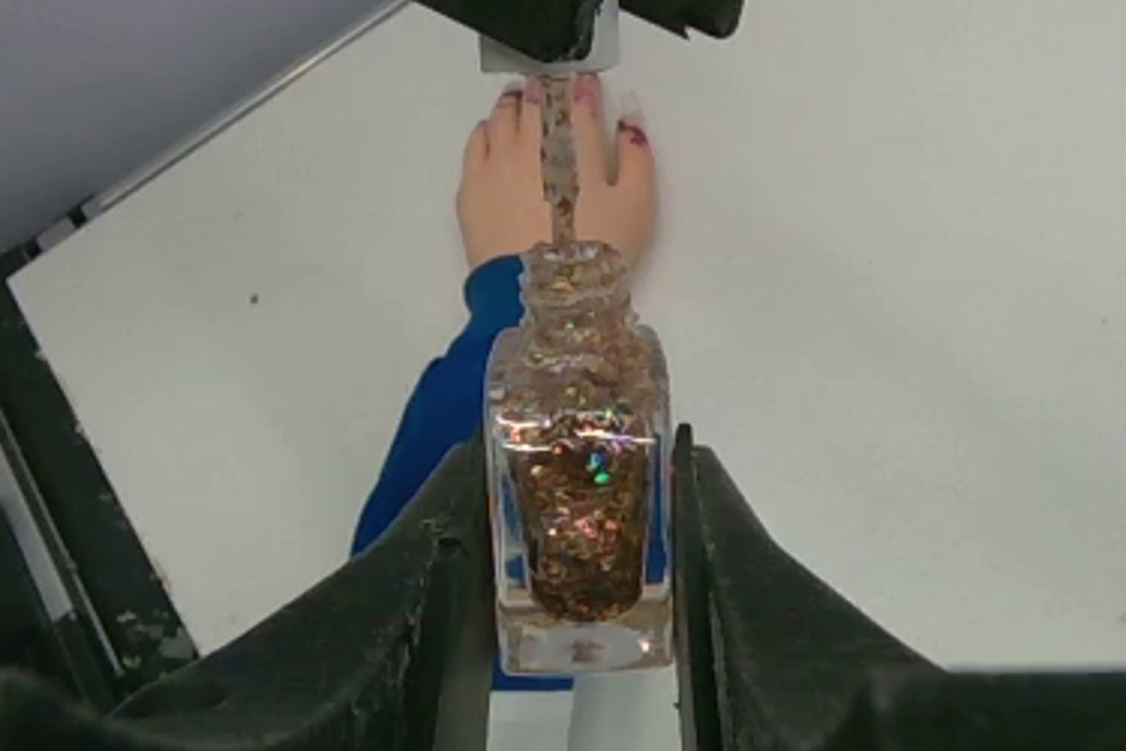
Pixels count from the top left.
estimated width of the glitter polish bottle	1.9 centimetres.
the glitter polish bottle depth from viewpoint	12.5 centimetres.
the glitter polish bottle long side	4.6 centimetres.
